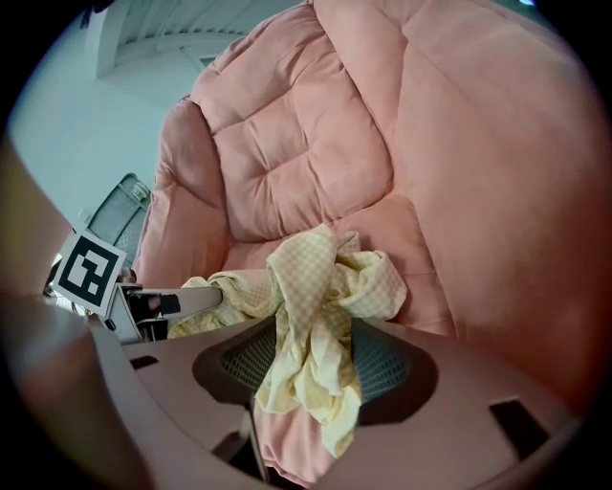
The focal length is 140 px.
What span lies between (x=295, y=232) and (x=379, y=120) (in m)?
0.241

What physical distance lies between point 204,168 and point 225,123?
0.121 meters

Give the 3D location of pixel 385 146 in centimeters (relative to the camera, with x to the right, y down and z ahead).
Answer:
(10.6, -13.6, 16.4)

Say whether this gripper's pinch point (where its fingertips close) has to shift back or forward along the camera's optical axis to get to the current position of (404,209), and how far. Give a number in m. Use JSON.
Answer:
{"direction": "forward", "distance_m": 0.054}

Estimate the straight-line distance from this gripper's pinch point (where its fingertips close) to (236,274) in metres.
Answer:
0.104

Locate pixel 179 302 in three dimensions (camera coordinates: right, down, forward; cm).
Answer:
(-14.4, 6.4, 12.2)

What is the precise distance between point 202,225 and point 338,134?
32.0cm

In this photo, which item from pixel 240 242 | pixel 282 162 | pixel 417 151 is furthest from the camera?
pixel 240 242

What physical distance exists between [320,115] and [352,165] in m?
0.107

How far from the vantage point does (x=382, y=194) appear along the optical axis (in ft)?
0.616

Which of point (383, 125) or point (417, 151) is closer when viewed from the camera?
point (417, 151)

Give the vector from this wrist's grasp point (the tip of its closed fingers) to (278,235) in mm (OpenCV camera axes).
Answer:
(-58, -73, 199)

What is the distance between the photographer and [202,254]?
0.262m

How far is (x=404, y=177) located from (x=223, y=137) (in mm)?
391

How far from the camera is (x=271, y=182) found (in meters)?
0.291

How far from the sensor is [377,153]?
6.73 inches

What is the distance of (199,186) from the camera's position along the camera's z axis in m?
0.278

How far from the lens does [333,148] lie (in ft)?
0.666

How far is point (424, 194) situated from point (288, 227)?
0.236m

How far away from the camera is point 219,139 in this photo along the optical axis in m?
0.277

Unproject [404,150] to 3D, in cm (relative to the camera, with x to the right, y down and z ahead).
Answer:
(11.4, -11.4, 13.8)

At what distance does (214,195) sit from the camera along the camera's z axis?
11.90 inches

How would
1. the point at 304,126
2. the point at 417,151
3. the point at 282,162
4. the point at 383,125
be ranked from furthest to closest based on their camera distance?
1. the point at 282,162
2. the point at 304,126
3. the point at 383,125
4. the point at 417,151

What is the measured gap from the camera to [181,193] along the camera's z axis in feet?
0.840

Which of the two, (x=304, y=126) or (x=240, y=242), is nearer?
(x=304, y=126)

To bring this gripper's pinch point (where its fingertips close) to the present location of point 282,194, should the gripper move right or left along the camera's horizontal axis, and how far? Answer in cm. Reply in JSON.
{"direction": "left", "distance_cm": 4.7}

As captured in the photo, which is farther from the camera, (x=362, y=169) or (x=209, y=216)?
(x=209, y=216)
